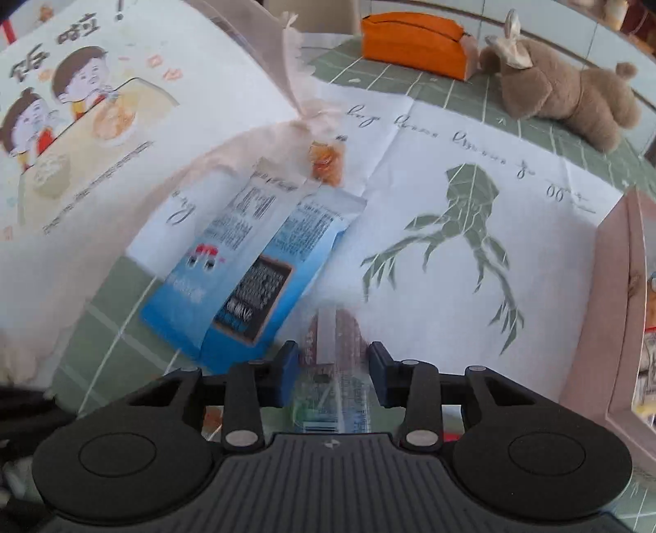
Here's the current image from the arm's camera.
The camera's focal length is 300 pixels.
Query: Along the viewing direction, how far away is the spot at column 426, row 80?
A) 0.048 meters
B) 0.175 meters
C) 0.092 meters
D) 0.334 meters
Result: D
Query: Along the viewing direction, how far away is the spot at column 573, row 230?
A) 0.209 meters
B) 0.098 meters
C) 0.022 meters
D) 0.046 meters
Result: A
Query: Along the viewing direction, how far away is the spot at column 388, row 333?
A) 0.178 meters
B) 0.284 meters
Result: A
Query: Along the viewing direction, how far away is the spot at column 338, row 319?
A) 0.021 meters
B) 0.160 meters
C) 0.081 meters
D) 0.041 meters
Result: B
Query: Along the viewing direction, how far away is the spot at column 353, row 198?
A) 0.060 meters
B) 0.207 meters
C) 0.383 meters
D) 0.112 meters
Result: B
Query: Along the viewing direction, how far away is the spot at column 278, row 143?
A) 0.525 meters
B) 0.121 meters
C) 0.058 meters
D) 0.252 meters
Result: D
